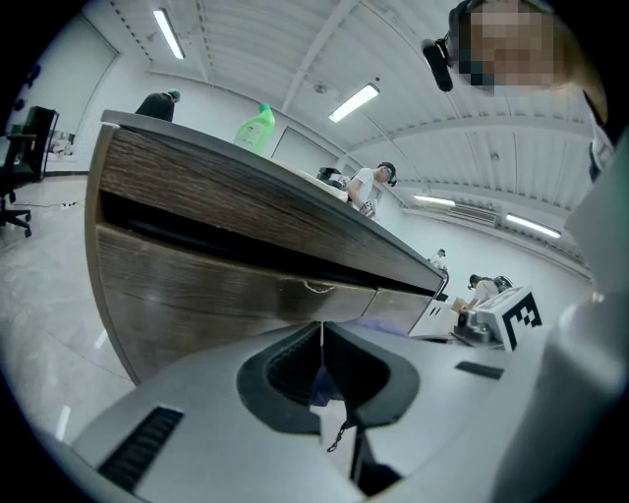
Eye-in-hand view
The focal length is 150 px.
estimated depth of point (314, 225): 14.5 cm
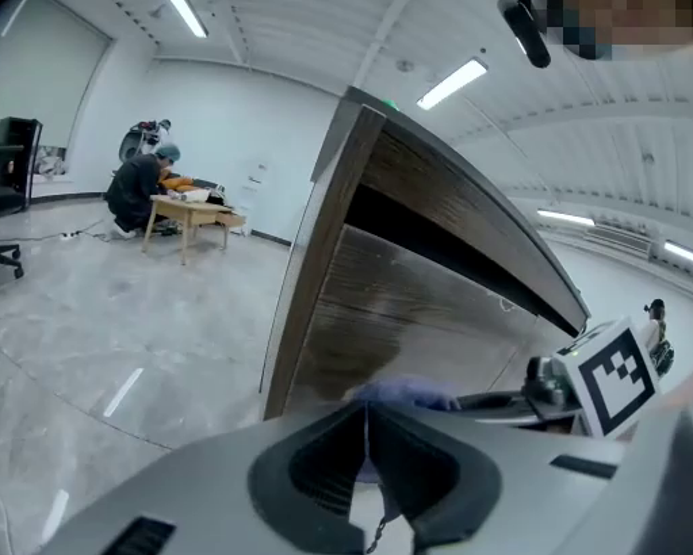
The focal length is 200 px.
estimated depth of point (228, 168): 297.8 cm
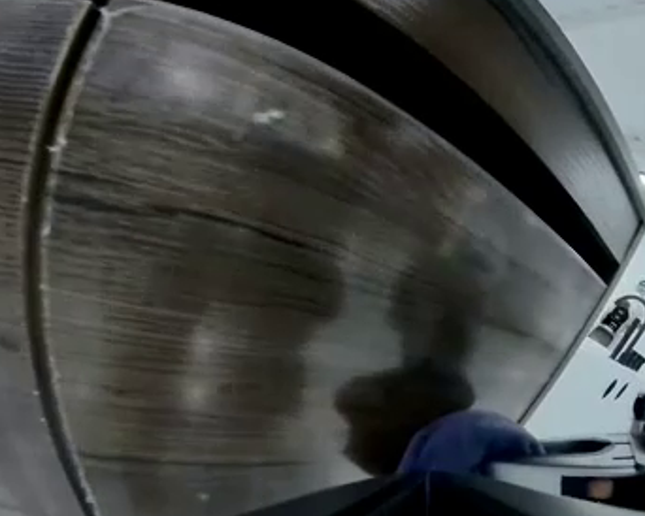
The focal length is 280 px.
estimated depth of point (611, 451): 8.4 cm
